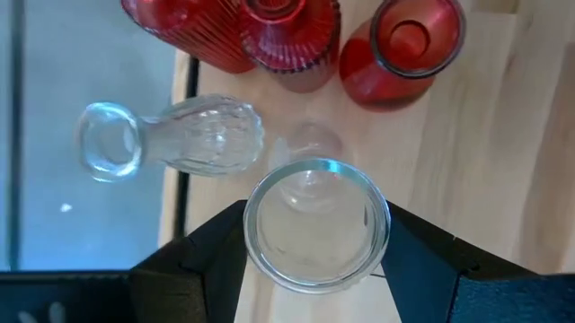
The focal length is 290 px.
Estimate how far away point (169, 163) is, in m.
0.158
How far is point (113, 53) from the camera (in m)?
1.253
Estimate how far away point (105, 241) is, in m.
1.372
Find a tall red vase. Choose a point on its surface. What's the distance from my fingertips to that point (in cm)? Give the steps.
Where the fingertips would meet: at (316, 215), depth ≈ 11.0 cm
Tall red vase: at (404, 45), depth ≈ 14.0 cm
Forward = object depth − fingertip depth = 14.0 − 11.0 = 3.0 cm
Right of the fingertips ≈ 4.6 cm
Down from the fingertips ≈ -7.7 cm
Distance = √(forward² + right² + down²) = √(3.0² + 4.6² + (-7.7)²) = 9.5 cm
